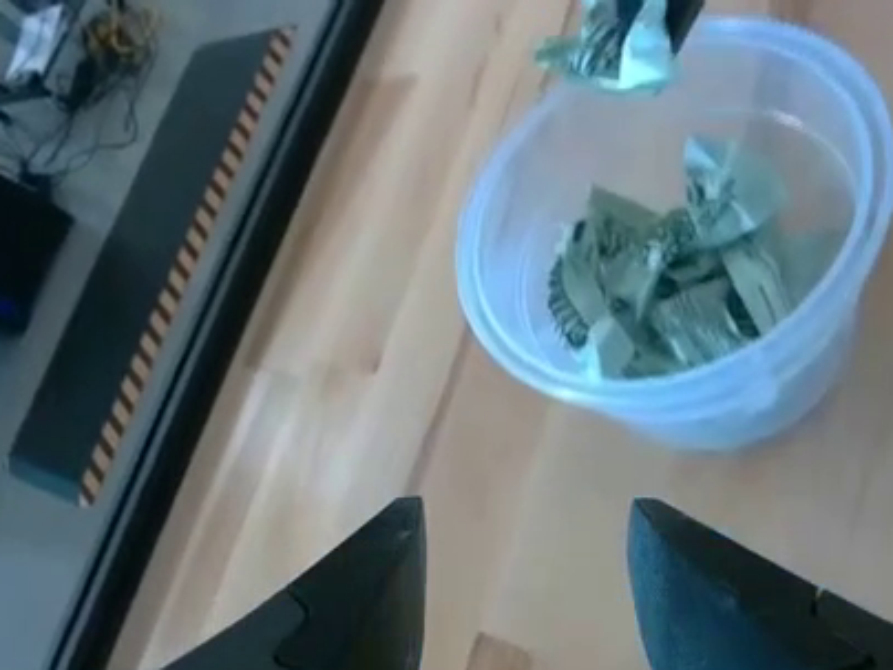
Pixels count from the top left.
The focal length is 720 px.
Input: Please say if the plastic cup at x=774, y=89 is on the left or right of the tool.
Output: right
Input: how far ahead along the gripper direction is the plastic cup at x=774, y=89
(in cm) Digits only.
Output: 9.7
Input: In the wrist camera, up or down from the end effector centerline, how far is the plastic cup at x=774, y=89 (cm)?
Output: up: 6.9
